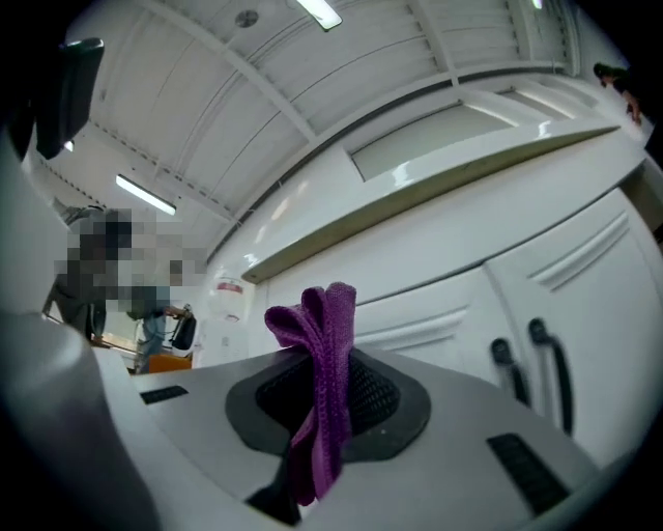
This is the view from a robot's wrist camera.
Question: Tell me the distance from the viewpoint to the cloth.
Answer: Looks like 0.079 m.

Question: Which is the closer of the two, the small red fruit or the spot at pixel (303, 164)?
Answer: I can't spot any small red fruit.

